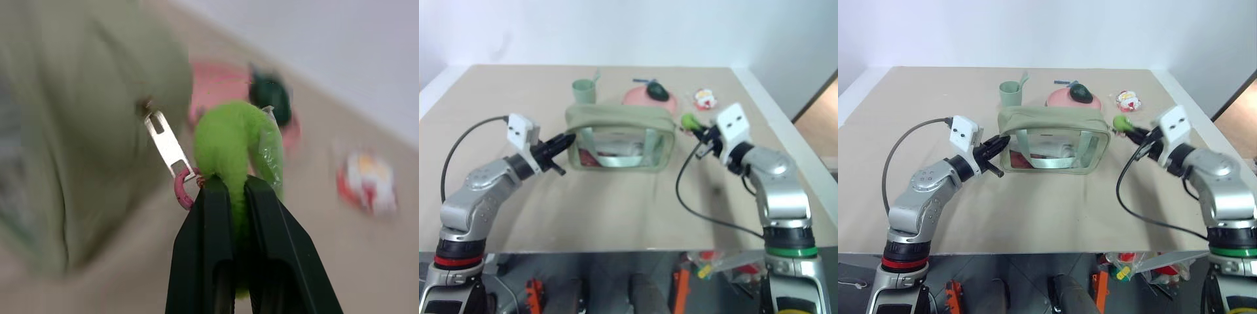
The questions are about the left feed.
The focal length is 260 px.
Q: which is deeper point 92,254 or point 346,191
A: Point 346,191
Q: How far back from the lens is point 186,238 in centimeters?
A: Approximately 6.6 cm
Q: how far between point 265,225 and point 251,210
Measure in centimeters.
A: Approximately 0.7 cm
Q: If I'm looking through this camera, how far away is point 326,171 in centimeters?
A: Approximately 34.7 cm
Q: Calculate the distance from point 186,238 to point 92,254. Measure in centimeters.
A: Approximately 13.9 cm
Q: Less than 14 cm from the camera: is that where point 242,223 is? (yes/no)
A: Yes
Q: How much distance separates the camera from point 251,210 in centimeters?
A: Approximately 7.2 cm
